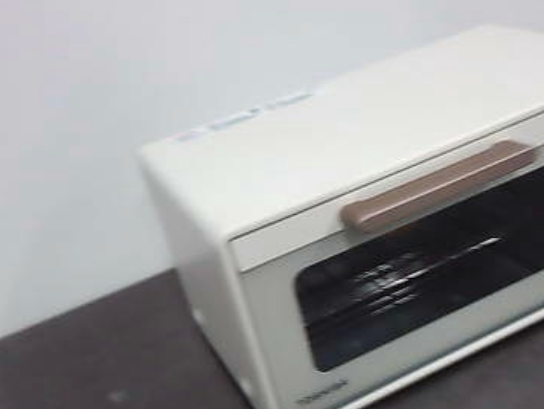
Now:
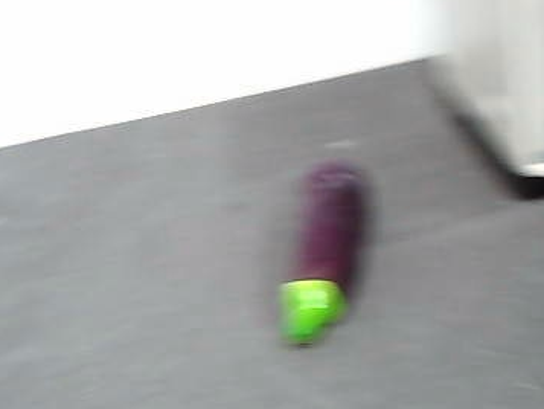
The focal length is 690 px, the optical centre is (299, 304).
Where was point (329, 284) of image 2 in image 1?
out of view
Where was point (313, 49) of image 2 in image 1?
[69, 282]
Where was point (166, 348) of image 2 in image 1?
out of view
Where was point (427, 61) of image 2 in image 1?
[176, 276]
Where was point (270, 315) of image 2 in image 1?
out of view
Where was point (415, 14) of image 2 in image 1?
[156, 238]
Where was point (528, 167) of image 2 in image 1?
out of view
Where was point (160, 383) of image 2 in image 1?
out of view
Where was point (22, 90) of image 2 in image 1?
out of view
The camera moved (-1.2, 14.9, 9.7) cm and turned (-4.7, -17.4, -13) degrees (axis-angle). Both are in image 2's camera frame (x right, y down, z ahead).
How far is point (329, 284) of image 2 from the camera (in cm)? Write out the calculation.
Match in image 1: out of view, so can't triangulate
Estimated depth ≈ 36.9 cm
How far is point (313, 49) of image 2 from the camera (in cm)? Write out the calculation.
Match in image 1: (69, 282)
Lens distortion: small
Corrected for the turn = (69, 282) rotated by (4.7, 17.4, 13) degrees = (301, 202)
Shift in y = 202 - 49 = 153 px
Pixels from centre = 202 - 304 = -102 px
Depth = (focal length * move down - pixels from centre * move ahead) / shift = (690 * 14.9 - (-102) * 9.7) / 153 = (10281 - (-989.4)) / 153 = 11270.4 / 153 = 73.7 cm
